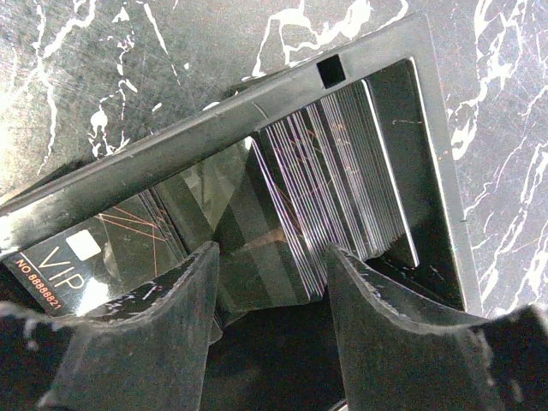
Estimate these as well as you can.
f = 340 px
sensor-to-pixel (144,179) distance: 3.9 in
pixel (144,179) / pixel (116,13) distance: 3.1 in
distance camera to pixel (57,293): 5.7 in
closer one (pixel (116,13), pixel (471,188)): pixel (116,13)
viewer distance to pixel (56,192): 3.6 in
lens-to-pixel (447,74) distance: 7.8 in
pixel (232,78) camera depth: 6.0 in
